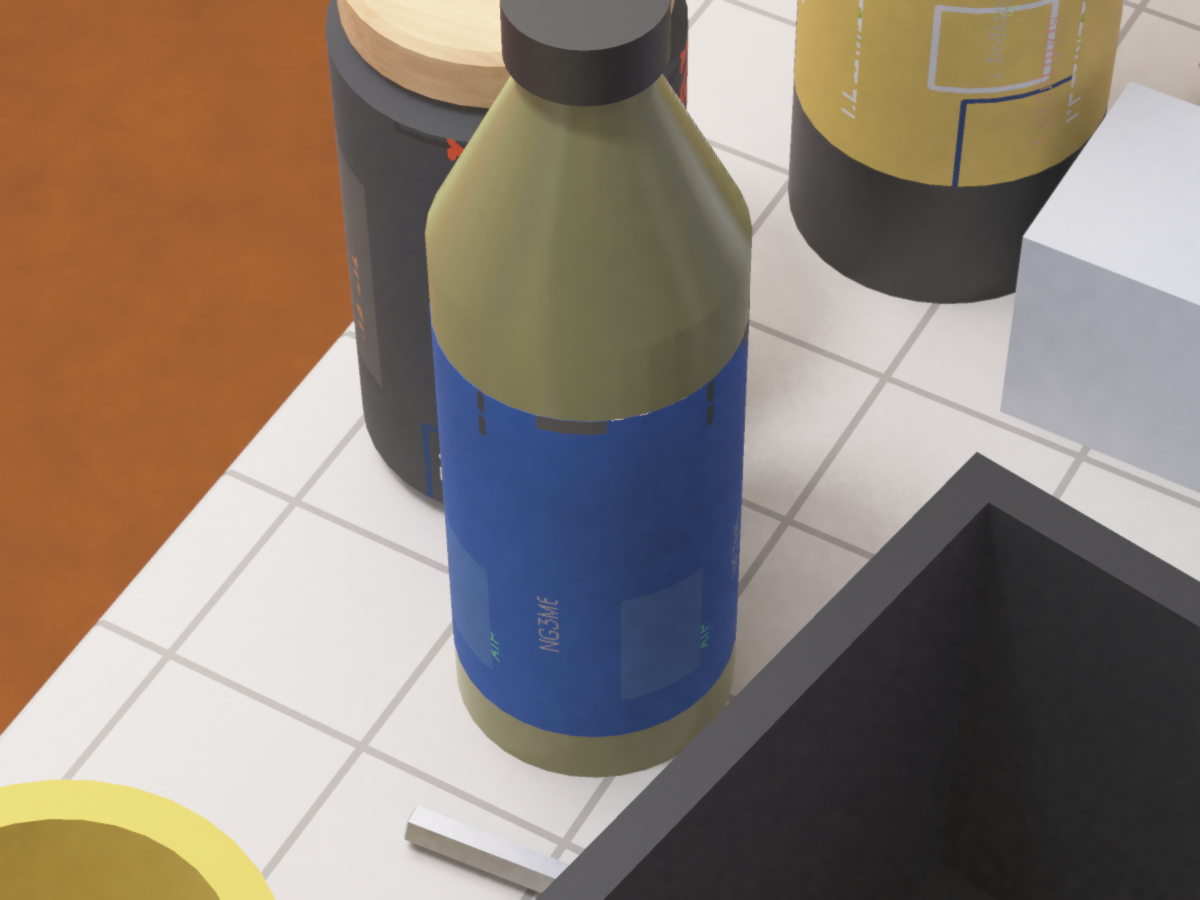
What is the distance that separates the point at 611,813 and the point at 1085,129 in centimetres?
20.2

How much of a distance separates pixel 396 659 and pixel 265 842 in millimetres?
55

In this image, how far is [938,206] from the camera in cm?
73.8

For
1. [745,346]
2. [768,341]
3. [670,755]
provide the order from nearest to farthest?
[745,346]
[670,755]
[768,341]

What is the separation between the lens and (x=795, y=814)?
0.56m

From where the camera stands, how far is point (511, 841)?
66.2 centimetres

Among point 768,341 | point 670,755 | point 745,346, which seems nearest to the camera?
point 745,346

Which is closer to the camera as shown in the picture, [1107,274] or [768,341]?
[1107,274]

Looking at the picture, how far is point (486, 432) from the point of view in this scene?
0.60m

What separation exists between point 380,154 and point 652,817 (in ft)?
0.59

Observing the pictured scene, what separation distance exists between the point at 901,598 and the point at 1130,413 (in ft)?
0.59

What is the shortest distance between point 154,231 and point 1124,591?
1.52 m

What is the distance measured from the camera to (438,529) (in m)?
0.72

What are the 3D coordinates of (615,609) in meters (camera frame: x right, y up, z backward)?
(0.003, -0.032, -0.628)

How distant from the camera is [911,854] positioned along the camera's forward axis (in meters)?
0.63

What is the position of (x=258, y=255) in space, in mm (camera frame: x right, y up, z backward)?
(-218, 124, -2005)

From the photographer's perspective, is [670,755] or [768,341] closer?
[670,755]

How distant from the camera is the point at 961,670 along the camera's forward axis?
60.0 cm

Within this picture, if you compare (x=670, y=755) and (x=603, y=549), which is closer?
(x=603, y=549)

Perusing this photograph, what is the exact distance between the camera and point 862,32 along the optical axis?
2.326ft

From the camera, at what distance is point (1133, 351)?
0.70m

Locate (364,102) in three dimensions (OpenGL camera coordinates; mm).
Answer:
(-48, 70, -633)

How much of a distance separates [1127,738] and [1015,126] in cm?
18.9
